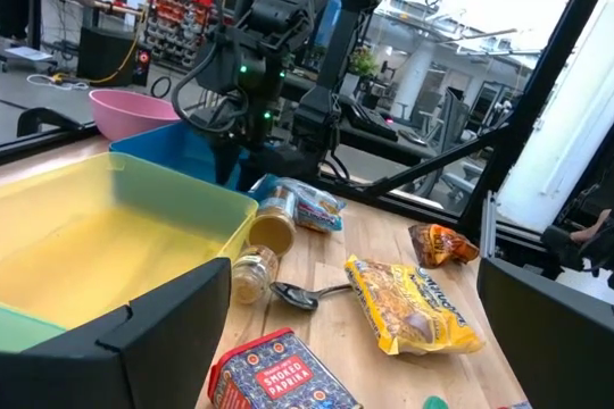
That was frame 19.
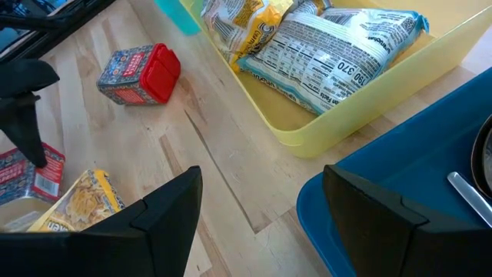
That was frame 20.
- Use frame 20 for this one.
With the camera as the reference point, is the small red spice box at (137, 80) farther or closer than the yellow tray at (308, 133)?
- Farther.
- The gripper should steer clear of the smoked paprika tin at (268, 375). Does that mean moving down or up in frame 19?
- Up.
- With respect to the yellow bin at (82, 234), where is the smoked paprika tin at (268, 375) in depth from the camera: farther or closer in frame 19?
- Closer.
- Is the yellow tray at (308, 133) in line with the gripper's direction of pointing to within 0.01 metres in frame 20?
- No.
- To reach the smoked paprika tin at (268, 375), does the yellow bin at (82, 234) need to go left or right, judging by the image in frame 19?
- Right.
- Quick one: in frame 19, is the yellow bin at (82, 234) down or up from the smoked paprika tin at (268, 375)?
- Up.
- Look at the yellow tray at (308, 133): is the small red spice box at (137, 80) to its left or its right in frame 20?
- Left.
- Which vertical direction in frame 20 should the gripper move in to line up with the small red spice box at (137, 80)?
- Up.
